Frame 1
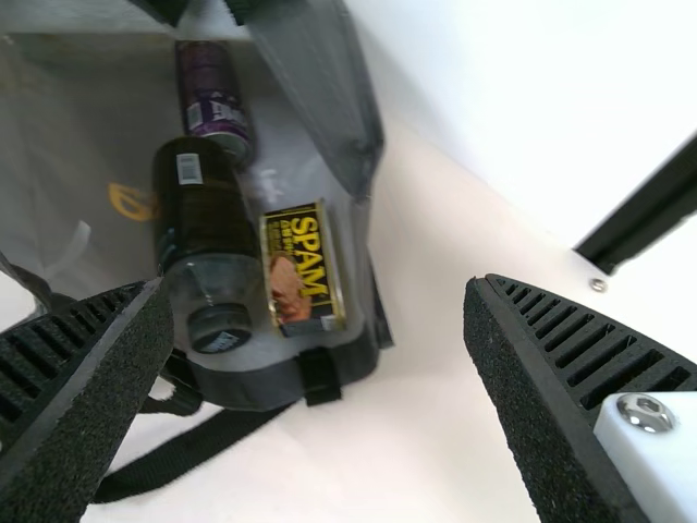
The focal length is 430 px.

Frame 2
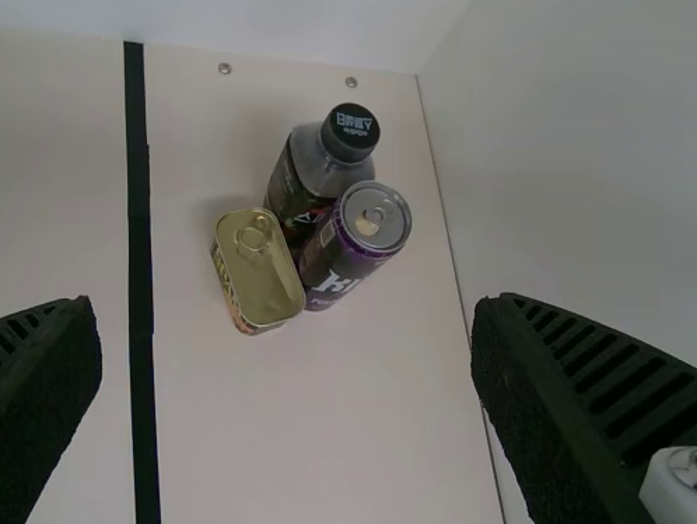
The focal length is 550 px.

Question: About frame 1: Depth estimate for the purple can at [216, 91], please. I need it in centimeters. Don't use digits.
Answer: Thirty-six centimetres.

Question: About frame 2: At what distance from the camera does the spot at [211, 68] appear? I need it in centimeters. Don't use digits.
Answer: Fifty-six centimetres.

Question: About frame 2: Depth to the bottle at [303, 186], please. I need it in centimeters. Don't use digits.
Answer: Forty-one centimetres.

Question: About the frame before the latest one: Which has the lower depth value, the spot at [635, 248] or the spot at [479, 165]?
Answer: The spot at [635, 248].

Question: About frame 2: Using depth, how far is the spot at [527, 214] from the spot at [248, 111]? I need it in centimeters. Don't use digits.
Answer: Twenty-nine centimetres.

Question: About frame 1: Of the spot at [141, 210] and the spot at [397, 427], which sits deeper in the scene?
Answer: The spot at [141, 210].

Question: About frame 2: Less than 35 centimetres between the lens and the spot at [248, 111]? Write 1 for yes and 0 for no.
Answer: 0

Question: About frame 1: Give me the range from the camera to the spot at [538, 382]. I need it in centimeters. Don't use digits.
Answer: Seven centimetres.

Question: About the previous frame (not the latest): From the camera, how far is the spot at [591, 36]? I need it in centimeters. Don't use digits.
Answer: Thirty centimetres.

